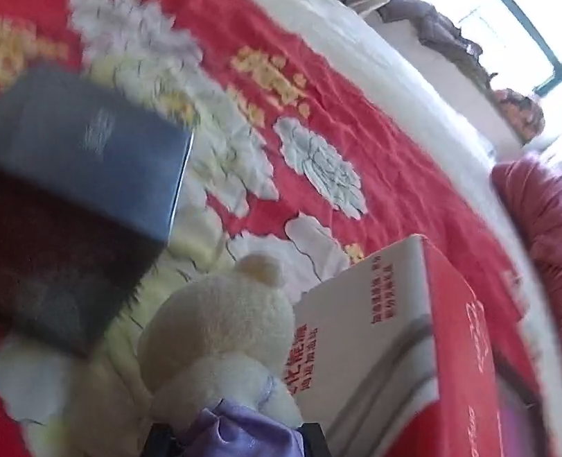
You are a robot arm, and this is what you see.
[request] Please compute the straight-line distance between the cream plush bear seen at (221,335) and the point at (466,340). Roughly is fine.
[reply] Estimated: 8 cm.
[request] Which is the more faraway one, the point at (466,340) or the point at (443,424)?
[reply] That's the point at (466,340).
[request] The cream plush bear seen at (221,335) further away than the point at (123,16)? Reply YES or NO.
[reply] NO.
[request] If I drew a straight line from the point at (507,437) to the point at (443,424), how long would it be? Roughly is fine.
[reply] About 28 cm apart.
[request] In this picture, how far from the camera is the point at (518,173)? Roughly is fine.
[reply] That's 104 cm.
